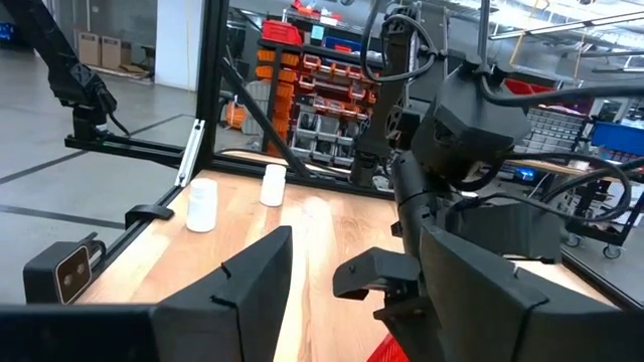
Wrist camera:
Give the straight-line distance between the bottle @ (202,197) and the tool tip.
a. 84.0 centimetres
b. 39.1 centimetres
b
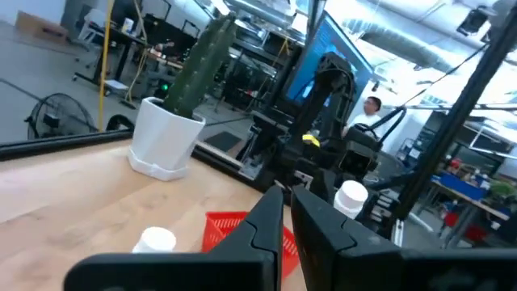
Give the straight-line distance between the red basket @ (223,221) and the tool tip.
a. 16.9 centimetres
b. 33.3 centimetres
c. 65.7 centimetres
b
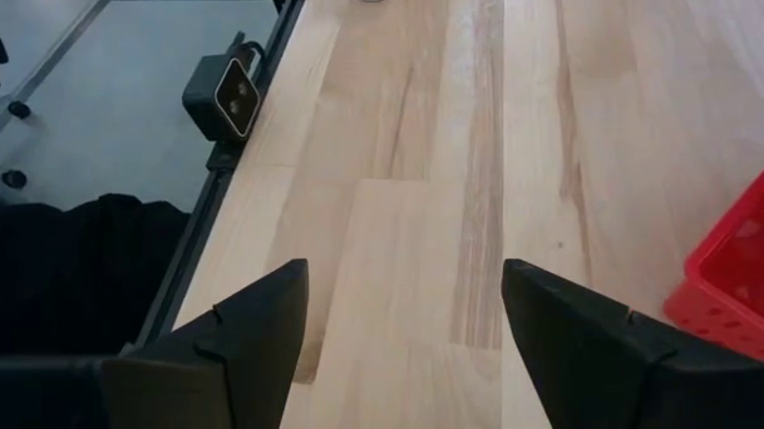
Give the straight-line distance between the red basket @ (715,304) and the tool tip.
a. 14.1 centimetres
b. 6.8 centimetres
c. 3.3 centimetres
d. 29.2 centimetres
a
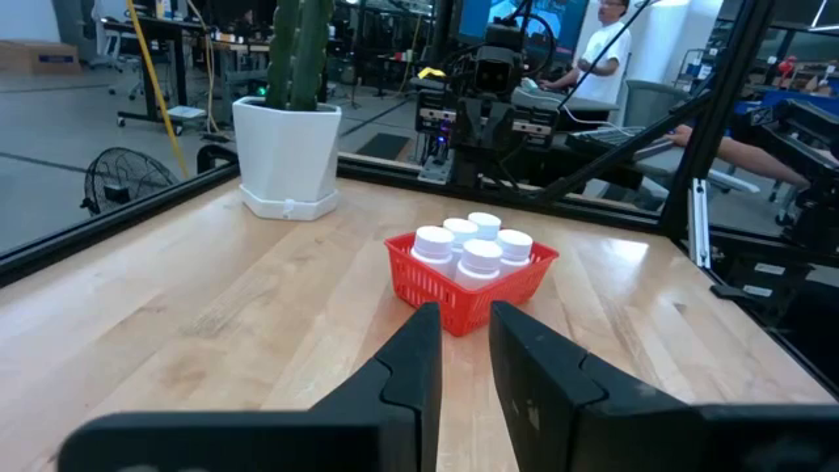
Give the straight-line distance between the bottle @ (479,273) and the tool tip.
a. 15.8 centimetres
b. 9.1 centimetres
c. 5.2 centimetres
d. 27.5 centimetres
d
